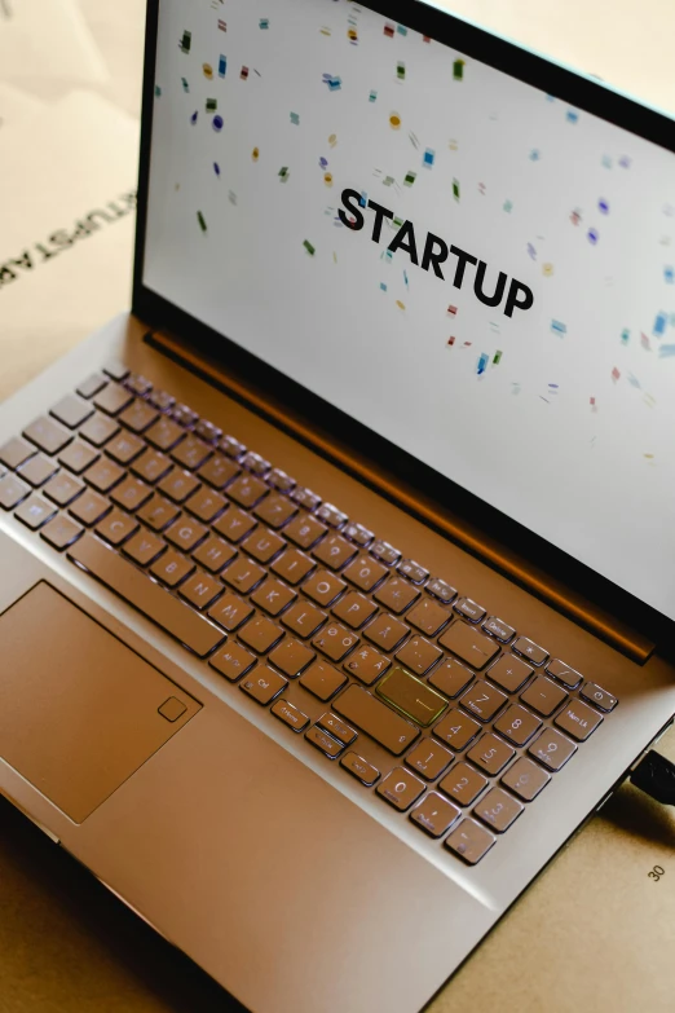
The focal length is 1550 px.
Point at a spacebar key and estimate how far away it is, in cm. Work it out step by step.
Location: (146, 595)
Edges: (75, 542), (216, 646)
Apparent size = √((216 - 75)² + (646 - 542)²) = 175 px
Actual size ≈ 8.3 cm
Depth = focal length · actual size / apparent size = 1550 · 8.3 / 175 = 73.5 cm
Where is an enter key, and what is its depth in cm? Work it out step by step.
Location: (411, 696)
Edges: (383, 679), (440, 714)
Apparent size = √((440 - 383)² + (714 - 679)²) = 67 px
Actual size ≈ 3.0 cm
Depth = focal length · actual size / apparent size = 1550 · 3.0 / 67 = 69.4 cm
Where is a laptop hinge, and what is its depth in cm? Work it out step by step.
Location: (414, 502)
Edges: (146, 335), (651, 653)
Apparent size = √((651 - 146)² + (653 - 335)²) = 597 px
Actual size ≈ 28.8 cm
Depth = focal length · actual size / apparent size = 1550 · 28.8 / 597 = 74.8 cm
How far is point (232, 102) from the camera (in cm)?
71.1
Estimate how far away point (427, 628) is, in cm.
72.1
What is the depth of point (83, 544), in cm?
75.1
